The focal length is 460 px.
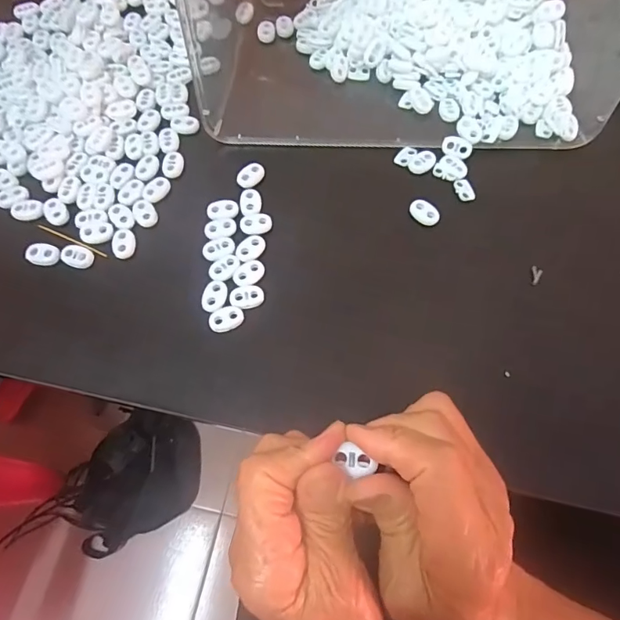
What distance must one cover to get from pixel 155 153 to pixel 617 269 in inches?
13.69

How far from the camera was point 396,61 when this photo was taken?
0.38m

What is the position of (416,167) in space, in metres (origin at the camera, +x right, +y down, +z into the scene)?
(0.081, -0.109, 0.352)

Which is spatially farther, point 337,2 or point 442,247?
point 337,2

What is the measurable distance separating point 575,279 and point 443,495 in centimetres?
21.6

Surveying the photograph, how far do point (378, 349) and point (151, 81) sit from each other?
0.29m

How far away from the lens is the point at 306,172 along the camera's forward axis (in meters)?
0.35

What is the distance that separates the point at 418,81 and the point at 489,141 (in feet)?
0.26

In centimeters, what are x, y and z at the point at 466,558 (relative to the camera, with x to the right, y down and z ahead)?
(5.7, 9.1, 16.8)

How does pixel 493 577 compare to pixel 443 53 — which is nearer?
pixel 493 577

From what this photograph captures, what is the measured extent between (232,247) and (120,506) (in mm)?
828

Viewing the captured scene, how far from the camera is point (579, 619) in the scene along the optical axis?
225 millimetres

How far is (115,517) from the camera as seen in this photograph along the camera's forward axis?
0.94 meters

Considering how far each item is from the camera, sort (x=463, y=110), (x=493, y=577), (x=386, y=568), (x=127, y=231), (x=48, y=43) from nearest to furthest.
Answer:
(x=493, y=577) < (x=386, y=568) < (x=127, y=231) < (x=463, y=110) < (x=48, y=43)

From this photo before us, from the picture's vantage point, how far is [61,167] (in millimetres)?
346

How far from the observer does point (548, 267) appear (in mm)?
321

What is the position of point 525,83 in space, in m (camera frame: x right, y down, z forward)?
(0.171, -0.180, 0.368)

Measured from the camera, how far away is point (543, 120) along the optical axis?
360 mm

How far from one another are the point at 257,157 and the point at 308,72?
0.10m

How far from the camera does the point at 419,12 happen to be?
0.37 metres

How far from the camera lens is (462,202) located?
13.46 inches

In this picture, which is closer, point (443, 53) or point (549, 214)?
point (549, 214)

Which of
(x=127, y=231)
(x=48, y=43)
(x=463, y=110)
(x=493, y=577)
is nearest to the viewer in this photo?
(x=493, y=577)
